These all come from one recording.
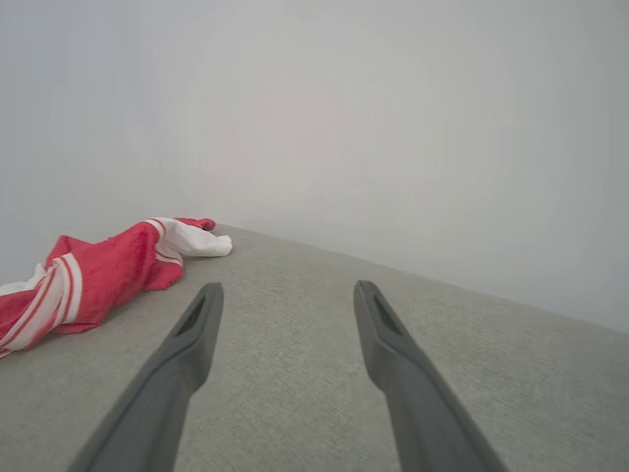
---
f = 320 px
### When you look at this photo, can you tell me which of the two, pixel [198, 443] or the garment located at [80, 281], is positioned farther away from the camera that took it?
the garment located at [80, 281]

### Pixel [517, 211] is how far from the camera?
approx. 0.415m

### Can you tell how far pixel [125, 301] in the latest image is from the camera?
approx. 0.330m

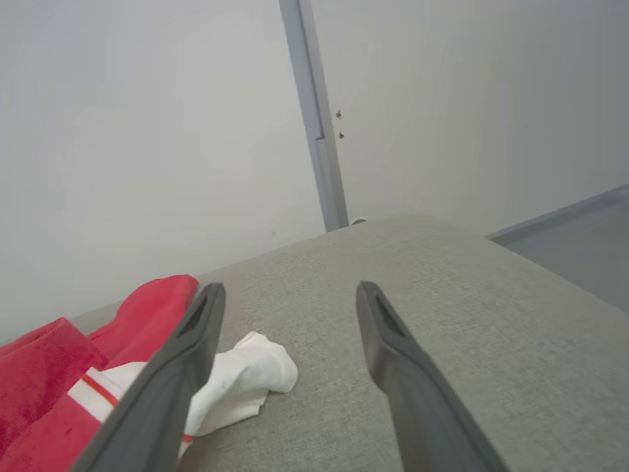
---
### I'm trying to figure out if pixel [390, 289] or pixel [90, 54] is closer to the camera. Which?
pixel [390, 289]

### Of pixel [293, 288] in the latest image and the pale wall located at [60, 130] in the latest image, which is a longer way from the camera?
the pale wall located at [60, 130] in the latest image

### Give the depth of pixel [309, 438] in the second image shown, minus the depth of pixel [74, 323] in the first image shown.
-0.098m

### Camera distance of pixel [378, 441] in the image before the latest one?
approx. 0.204m

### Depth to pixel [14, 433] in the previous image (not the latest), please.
approx. 0.211m

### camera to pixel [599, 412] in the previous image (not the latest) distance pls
approx. 0.223m

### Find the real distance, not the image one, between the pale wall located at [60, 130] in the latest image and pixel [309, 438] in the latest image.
approx. 0.512m

